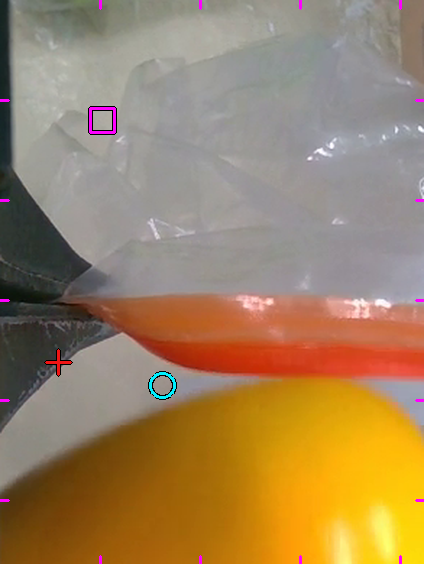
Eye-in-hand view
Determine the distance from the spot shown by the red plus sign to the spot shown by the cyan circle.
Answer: Around 12.2 in
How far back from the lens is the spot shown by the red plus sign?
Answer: Around 3.8 in
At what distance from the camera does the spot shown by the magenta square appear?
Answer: Around 14.9 in
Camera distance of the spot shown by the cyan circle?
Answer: Around 15.8 in
